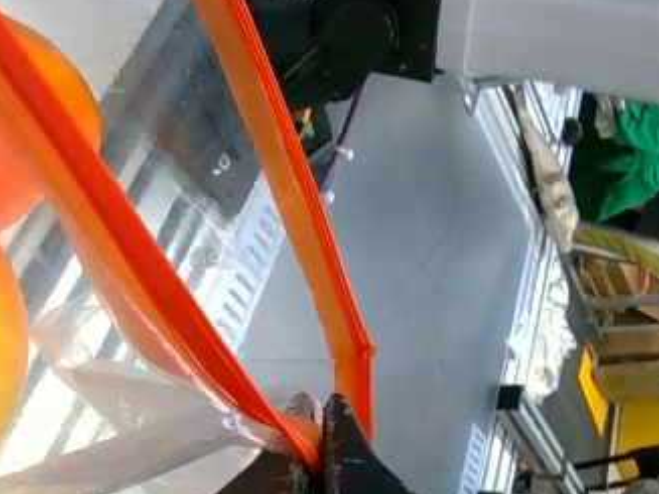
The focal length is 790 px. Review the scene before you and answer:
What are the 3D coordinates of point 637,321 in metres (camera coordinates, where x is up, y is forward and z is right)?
(-0.398, 4.147, 1.633)

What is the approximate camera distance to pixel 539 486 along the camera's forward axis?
0.90 meters

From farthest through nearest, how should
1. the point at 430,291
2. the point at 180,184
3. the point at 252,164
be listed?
the point at 430,291, the point at 252,164, the point at 180,184

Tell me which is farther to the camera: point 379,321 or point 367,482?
point 379,321

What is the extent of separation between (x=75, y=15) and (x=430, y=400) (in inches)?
16.94

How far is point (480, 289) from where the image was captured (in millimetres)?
796

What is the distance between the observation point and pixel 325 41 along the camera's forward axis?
0.43 meters

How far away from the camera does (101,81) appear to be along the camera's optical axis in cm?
40.9

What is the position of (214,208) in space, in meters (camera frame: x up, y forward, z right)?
(0.022, 0.466, -0.067)

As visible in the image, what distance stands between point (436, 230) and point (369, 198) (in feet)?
0.39

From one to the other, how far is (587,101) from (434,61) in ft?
3.26

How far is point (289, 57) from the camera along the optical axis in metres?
0.46

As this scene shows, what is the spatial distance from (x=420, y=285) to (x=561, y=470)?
356 mm

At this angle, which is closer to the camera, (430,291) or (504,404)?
(430,291)

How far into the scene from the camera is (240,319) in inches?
18.83

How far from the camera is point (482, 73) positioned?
0.42m

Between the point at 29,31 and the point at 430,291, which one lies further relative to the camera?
the point at 430,291

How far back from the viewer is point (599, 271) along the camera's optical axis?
3955 millimetres

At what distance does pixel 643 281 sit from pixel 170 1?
3.98 metres

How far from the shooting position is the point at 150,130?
432 mm

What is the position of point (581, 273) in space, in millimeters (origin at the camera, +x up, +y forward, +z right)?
(-137, 3986, 1274)

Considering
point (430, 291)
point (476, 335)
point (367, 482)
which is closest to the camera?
point (367, 482)

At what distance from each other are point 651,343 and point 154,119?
4106mm
